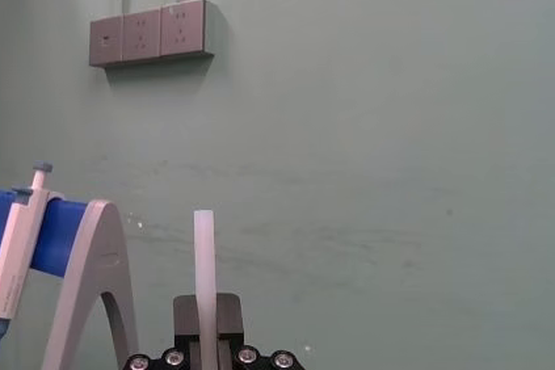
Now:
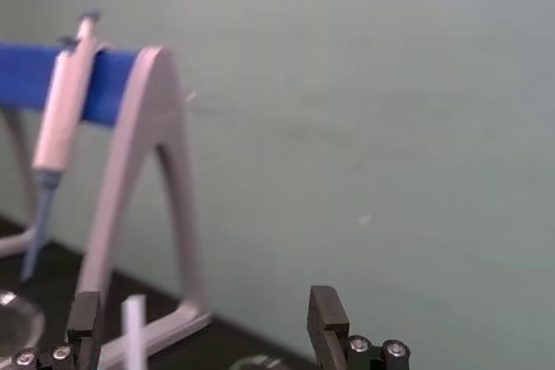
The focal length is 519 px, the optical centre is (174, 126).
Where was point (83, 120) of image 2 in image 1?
[32, 267]
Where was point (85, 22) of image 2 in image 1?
[38, 175]
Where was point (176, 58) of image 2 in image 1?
[125, 188]
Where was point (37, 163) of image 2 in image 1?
out of view
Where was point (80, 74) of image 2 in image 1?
[31, 224]
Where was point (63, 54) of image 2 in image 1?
[16, 205]
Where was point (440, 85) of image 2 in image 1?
[365, 221]
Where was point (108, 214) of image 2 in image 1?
[54, 365]
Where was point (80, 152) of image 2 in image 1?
[27, 280]
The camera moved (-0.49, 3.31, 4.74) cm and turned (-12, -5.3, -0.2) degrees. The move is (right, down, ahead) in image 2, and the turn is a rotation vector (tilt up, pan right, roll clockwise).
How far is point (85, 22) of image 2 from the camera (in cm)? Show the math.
Same point in image 1: (38, 175)
Lens distortion: small
With the camera's turn undone = (38, 175) rotated by (12, 5.3, 0.2) degrees = (88, 66)
Parallax in y = 66 - 22 = 44 px
Pixels from centre = 66 - 126 = -60 px
Depth = (focal length × move down - pixels from centre × move ahead) / parallax = (519 × 3.31 - (-60) × 4.74) / 44 = (1717.89 - (-284.4)) / 44 = 2002.29 / 44 = 45.5 cm
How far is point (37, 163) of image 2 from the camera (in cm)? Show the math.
Same point in image 1: out of view, so can't triangulate
Depth ≈ 44.1 cm
